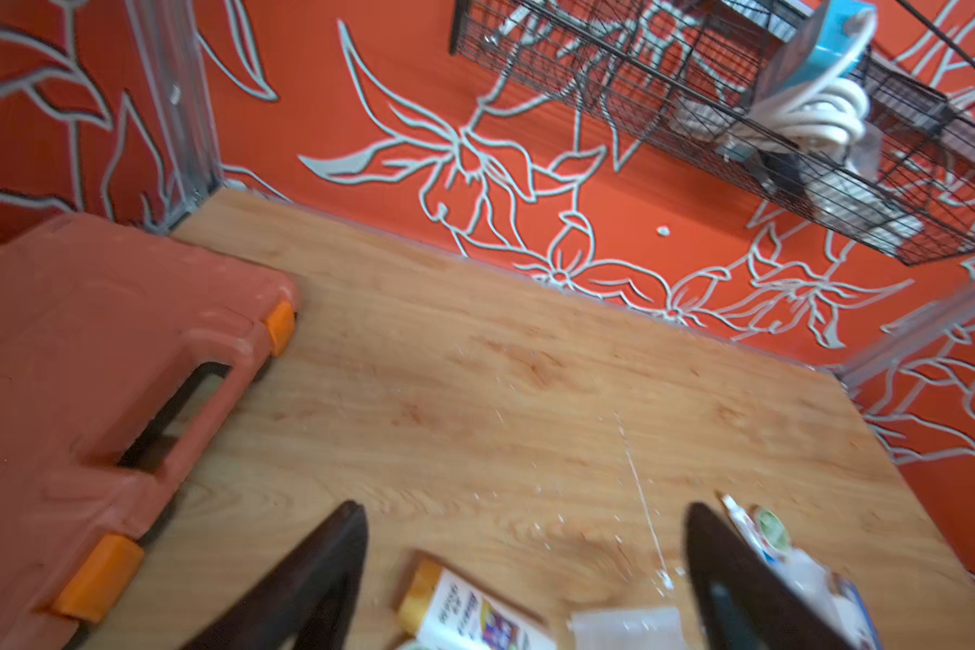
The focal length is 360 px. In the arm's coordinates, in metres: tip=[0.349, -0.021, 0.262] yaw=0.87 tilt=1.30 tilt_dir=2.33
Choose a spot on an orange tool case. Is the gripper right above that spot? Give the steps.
Orange tool case: pixel (124, 307)
Going straight down, the gripper lands at: (397, 646)
Error right in the image ≈ -0.247 m
Error up in the image ≈ 0.166 m
Image right, in the arm's axes = (cos(yaw), sin(yaw)) = (cos(0.87), sin(0.87)) = (0.645, 0.764)
Image up, in the arm's axes = (-sin(yaw), cos(yaw)) = (-0.764, 0.645)
Move = error right × image right + error up × image up = -0.247 × (0.645, 0.764) + 0.166 × (-0.764, 0.645) = (-0.286, -0.082) m
Target = tip + move = (0.349, -0.021) + (-0.286, -0.082) = (0.063, -0.103) m
Length of the move = √((-0.286)² + (-0.082)²) = 0.298 m
Lined up (within 0.02 m)? 0.298 ≥ 0.02, so no
